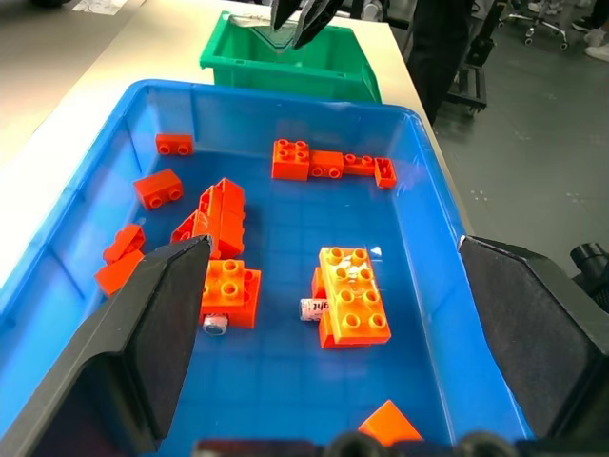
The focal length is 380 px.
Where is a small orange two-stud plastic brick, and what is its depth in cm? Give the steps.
Location: (157, 189)
Endpoints: (139, 197), (179, 180)
Apparent span = √((179 − 139)² + (197 − 180)²) = 43 px
Actual span ≈ 3.0 cm
Depth = focal length × actual span ÷ apparent span = 380 × 3.0 ÷ 43 = 26.5 cm
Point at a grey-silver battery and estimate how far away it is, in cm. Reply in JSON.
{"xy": [311, 307], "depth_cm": 22.3}
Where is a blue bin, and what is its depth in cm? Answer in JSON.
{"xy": [263, 381], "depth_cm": 20.2}
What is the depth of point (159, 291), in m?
0.068
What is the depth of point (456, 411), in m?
0.192
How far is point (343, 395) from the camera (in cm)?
20.2
